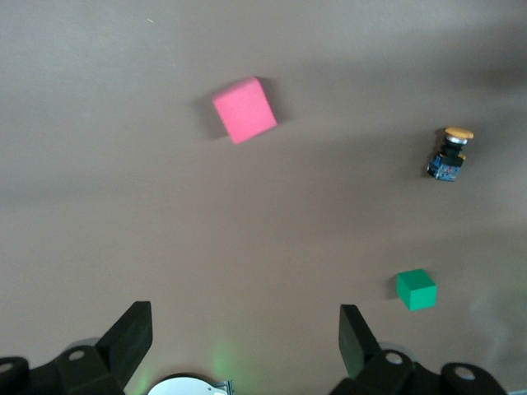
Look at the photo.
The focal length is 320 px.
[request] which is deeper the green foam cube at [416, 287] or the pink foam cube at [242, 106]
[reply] The green foam cube
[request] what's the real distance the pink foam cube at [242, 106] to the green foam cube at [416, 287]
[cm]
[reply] 44.0 cm
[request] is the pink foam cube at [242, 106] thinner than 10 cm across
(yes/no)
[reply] Yes
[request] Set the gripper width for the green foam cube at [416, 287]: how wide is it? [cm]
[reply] 7.1 cm
